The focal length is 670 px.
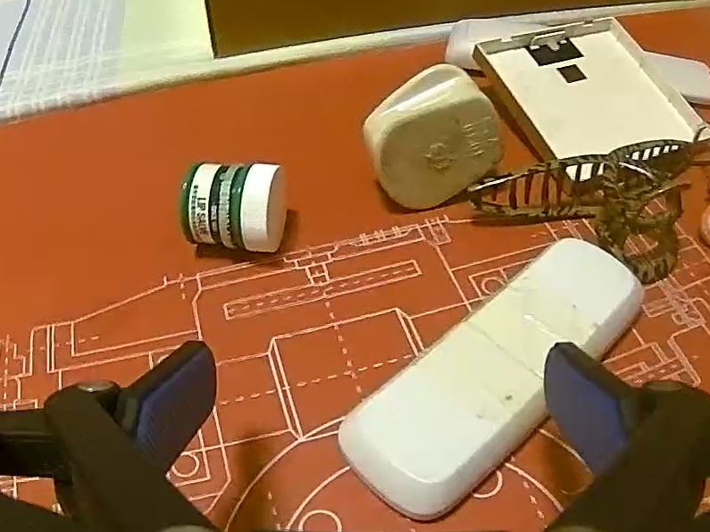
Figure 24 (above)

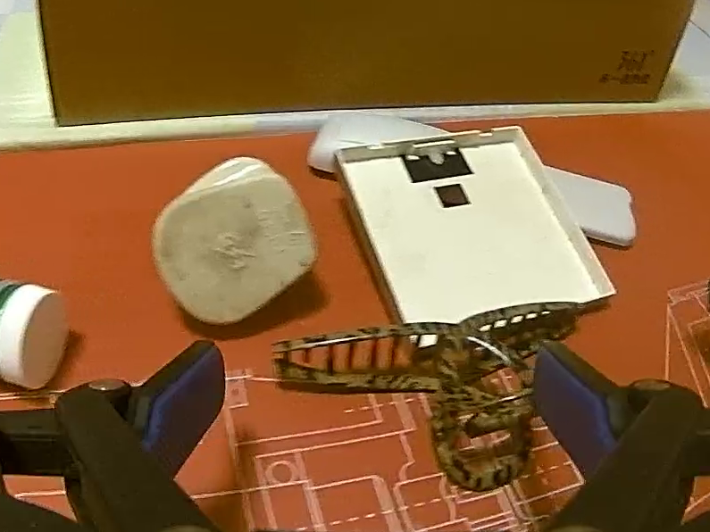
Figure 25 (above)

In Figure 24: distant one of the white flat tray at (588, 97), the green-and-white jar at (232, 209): The white flat tray.
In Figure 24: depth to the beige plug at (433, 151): 24 centimeters.
